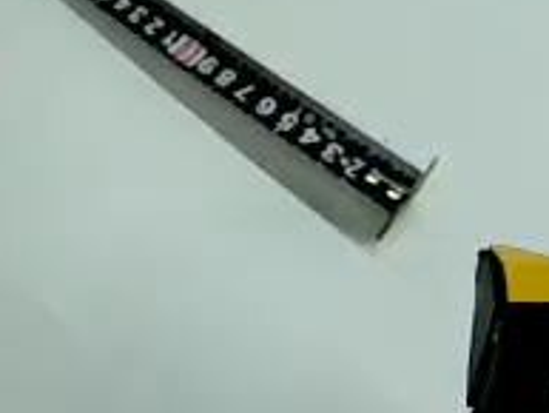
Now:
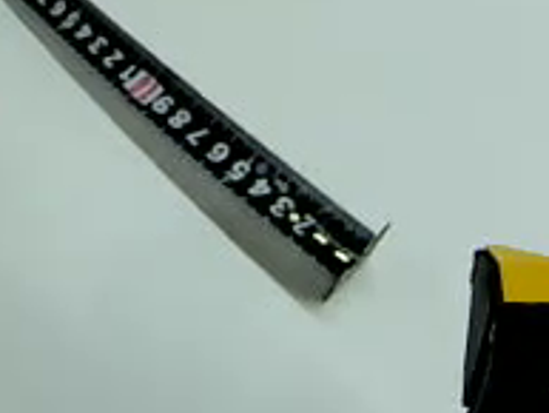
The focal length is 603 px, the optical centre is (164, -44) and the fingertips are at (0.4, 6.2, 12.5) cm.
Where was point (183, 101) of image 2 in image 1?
[228, 61]
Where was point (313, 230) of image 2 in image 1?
[364, 171]
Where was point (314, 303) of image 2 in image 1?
[367, 240]
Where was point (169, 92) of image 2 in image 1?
[213, 54]
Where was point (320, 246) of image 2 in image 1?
[371, 186]
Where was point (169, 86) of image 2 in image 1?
[212, 48]
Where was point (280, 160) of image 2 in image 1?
[326, 110]
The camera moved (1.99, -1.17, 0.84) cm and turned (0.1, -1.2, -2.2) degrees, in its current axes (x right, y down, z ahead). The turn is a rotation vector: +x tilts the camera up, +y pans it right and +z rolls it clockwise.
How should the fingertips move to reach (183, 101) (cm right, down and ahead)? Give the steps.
In image 1: (228, 61)
Lens distortion: small
Corrected for the turn = (228, 61) rotated by (-0.1, 1.2, 2.2) degrees = (237, 65)
Parallax in x = 237 - 183 = 54 px
Pixels from centre = 237 - 164 = 73 px
Depth = (focal length * move right - pixels from centre * move ahead) / parallax = (603 * 1.99 - 73 * 0.84) / 54 = (1199.97 - 61.32) / 54 = 1138.65 / 54 = 21.1 cm
Right of the camera = (x - centre x) * depth / focal length = (183 - 164) * 21.1 / 603 = 0.7 cm
Down from the camera = (y - centre y) * depth / focal length = (101 - (-44)) * 21.1 / 603 = 5.1 cm
From the fingertips = (right, down, depth) - fingertips = (0.7, 5.1, 21.1) - (0.4, 6.2, 12.5) = (0.3, -1.1, 8.6) cm
Between the fingers? no
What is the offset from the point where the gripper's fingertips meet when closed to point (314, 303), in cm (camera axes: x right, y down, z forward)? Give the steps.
In image 1: (367, 240)
Lens distortion: too large to triangulate
Depth ≈ 16.1 cm
Right of the camera ≈ 4.6 cm
Down from the camera ≈ 10.7 cm
From the fingertips = (right, down, depth) - fingertips = (4.6, 10.7, 16.1) - (0.4, 6.2, 12.5) = (4.2, 4.5, 3.6) cm
Between the fingers? no
